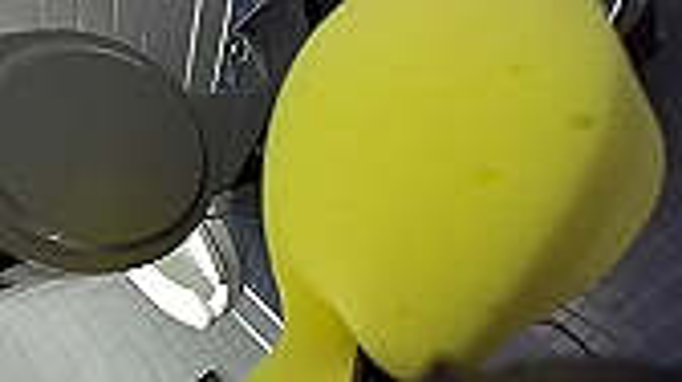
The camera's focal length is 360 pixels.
the lid located at [95, 152] distance to camera:
170 mm
distance from the lid located at [95, 152] to the spot at [103, 172]:
10 mm
the spot at [647, 306] distance from viewpoint:
683 mm
range the spot at [62, 156] to the spot at [217, 306]:
705 mm
distance to the spot at [135, 26] minus distance to the spot at [103, 62]:
930 mm
the spot at [217, 306] depth estimate:
797 mm
Euclidean the spot at [103, 62]–the spot at [135, 26]:
1152 mm
the spot at [103, 172] observed depth:
172 mm
